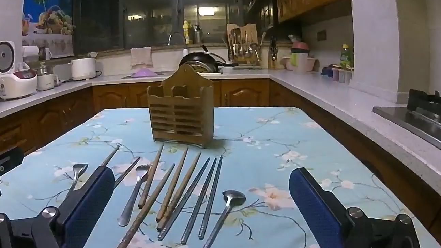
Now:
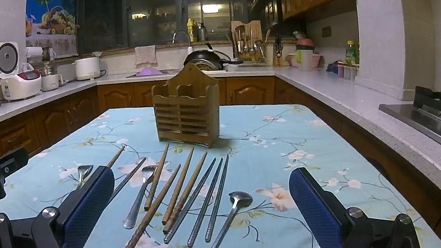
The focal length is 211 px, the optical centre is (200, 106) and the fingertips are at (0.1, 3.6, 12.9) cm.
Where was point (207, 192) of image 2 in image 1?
[200, 191]
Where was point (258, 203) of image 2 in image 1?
[251, 202]
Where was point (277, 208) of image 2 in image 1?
[270, 207]
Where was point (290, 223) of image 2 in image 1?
[283, 222]
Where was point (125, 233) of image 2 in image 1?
[119, 230]
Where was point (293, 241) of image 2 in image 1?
[287, 240]
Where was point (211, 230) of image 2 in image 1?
[204, 228]
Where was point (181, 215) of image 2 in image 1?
[174, 213]
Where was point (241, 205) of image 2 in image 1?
[234, 204]
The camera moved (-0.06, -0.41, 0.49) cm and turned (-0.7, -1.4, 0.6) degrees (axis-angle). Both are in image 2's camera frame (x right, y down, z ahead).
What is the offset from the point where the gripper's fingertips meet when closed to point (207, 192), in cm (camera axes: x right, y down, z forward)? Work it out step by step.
In image 1: (200, 191)
Lens distortion: small
Without the rotation = (200, 191) rotated by (0.7, 1.4, -0.6) degrees = (206, 188)
Shift in y = 188 - 192 = -4 px, too small to triangulate
Depth ≈ 30.4 cm
Right of the camera ≈ 1.1 cm
Down from the camera ≈ 13.3 cm
Offset = (right, down, depth) - fingertips = (1.1, 13.3, 30.4) - (0.1, 3.6, 12.9) = (1.0, 9.7, 17.5) cm
Would closing now pinch that exact spot? no
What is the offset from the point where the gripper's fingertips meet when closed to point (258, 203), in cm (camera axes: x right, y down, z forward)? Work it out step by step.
In image 1: (251, 202)
Lens distortion: too large to triangulate
Depth ≈ 26.6 cm
Right of the camera ≈ 8.2 cm
Down from the camera ≈ 13.7 cm
Offset = (right, down, depth) - fingertips = (8.2, 13.7, 26.6) - (0.1, 3.6, 12.9) = (8.1, 10.1, 13.7) cm
Would closing now pinch that exact spot? no
